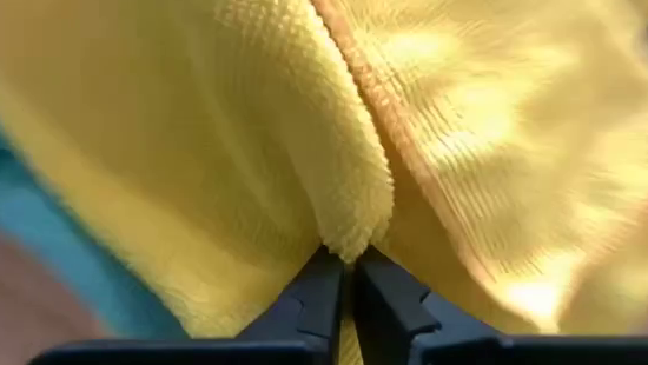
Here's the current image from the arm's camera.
Question: how far apart pixel (x=268, y=172) and the yellow towel seen at (x=351, y=231)
Report lengths in centimetres. Format: JSON
Answer: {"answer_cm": 2.6}

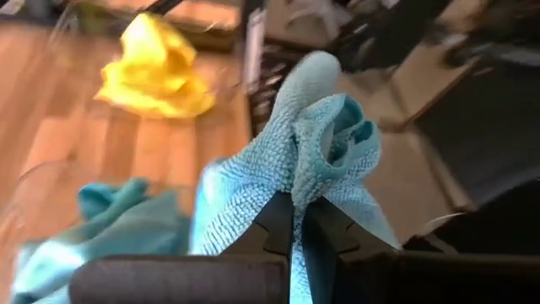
Question: how far apart pixel (x=283, y=241) and the teal towel seen at (x=316, y=143)
Report lengths in centimetres. Format: JSON
Answer: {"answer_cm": 4.1}

